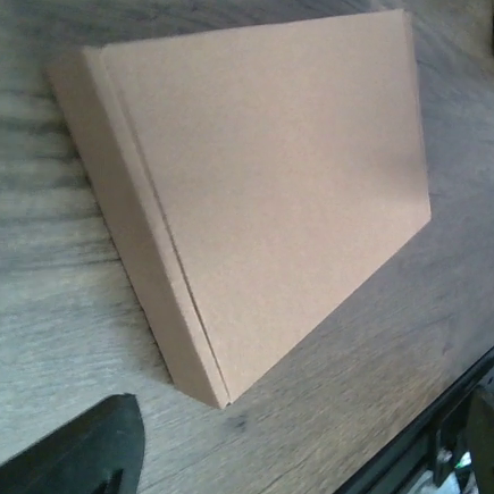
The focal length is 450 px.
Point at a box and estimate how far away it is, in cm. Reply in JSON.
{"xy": [251, 155], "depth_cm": 17.1}
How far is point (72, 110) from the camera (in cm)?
14.2
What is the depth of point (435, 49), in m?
0.365
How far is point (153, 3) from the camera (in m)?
0.169
